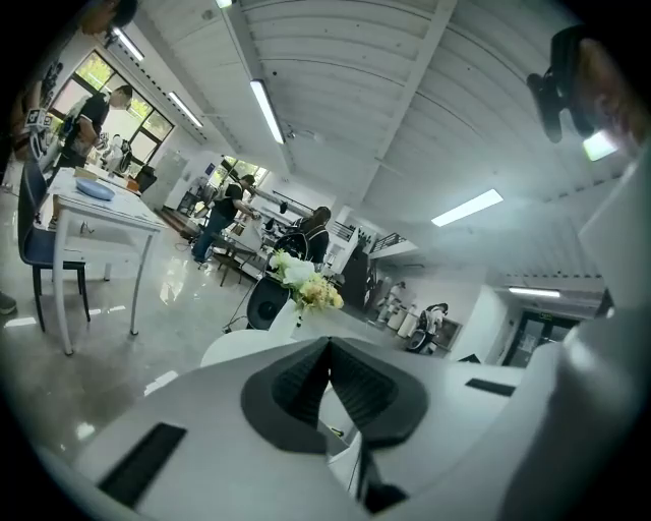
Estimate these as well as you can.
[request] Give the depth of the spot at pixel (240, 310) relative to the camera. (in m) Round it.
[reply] 1.8 m
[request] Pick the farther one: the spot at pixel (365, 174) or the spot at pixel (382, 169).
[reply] The spot at pixel (365, 174)
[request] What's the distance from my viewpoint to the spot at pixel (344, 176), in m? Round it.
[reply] 3.0 m
